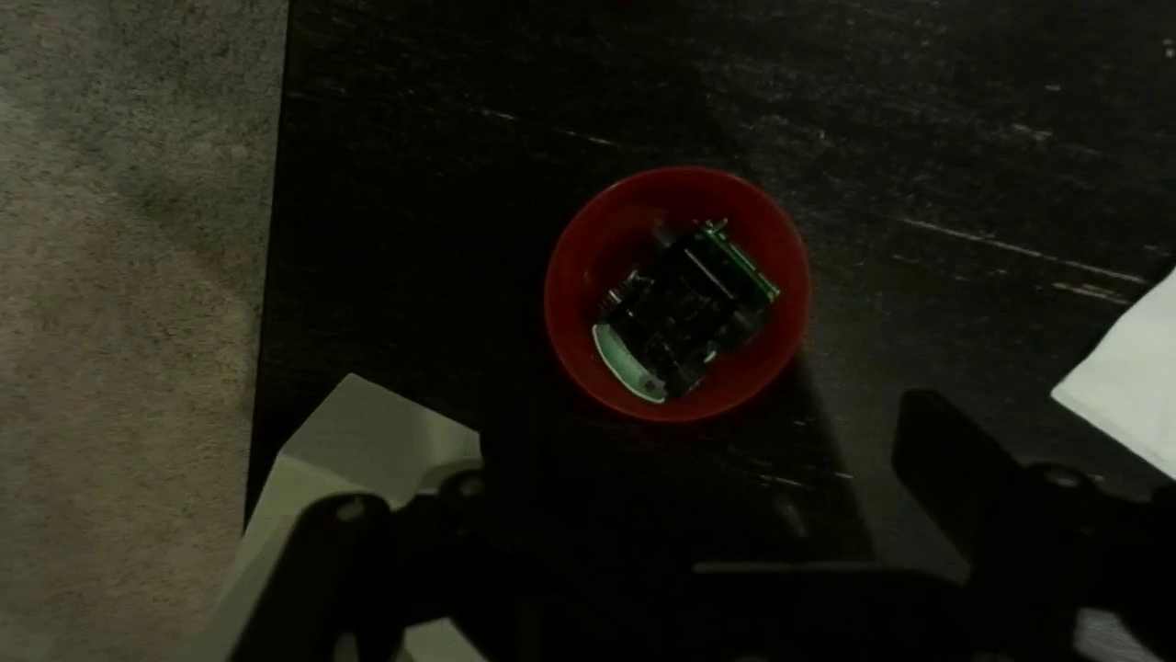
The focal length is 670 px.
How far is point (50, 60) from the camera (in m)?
0.735
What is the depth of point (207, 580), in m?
0.933
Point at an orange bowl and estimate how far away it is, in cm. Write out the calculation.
Pixel: (579, 266)
Endpoints: (543, 295), (808, 295)
Size in the image = 808 - 543 = 265 px
True size: about 12.0 cm
Depth = focal length * true size / size in the image = 670 * 12.0 / 265 = 30.3 cm
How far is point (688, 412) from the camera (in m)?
0.324
